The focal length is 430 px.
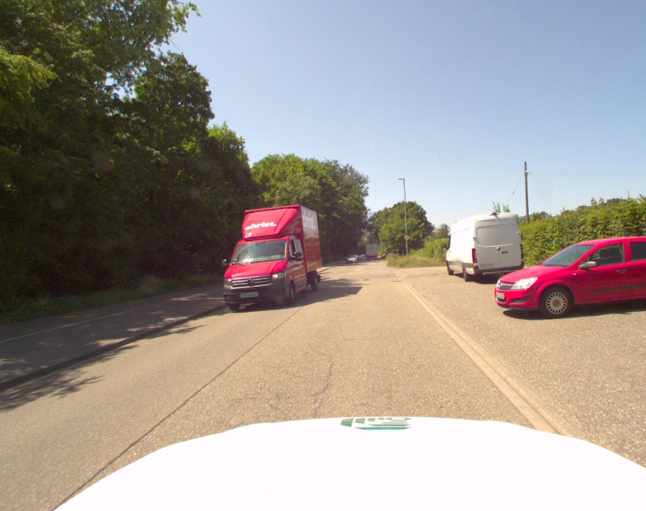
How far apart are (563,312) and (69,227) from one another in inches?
624

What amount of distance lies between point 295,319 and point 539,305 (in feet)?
17.3

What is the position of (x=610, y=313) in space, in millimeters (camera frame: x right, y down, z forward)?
(5523, 1102, 7750)

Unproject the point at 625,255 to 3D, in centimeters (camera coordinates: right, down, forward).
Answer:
(608, -1, 807)

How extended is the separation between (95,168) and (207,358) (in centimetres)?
1086

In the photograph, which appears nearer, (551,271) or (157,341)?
(551,271)

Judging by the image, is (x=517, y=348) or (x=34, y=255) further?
(x=34, y=255)

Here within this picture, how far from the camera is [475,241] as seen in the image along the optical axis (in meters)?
15.9

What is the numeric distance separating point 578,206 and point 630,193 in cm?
205

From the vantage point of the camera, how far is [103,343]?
900 centimetres

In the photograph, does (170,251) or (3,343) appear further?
(170,251)

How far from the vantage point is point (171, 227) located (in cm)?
2356

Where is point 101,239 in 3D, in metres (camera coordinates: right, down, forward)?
(-8.40, -0.60, 17.79)

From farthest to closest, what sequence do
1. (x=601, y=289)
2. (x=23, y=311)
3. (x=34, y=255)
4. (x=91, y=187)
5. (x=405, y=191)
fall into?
(x=405, y=191), (x=91, y=187), (x=34, y=255), (x=23, y=311), (x=601, y=289)

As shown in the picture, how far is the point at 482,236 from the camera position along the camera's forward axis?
1584cm

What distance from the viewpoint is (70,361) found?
7.89m

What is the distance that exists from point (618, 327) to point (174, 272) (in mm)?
24452

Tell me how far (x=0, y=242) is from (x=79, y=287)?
20.7ft

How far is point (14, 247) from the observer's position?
13299mm

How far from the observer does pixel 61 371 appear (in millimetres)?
7377

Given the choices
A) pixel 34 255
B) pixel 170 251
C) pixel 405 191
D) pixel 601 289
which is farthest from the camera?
pixel 405 191

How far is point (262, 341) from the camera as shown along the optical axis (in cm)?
779

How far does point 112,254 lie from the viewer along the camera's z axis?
18.3m
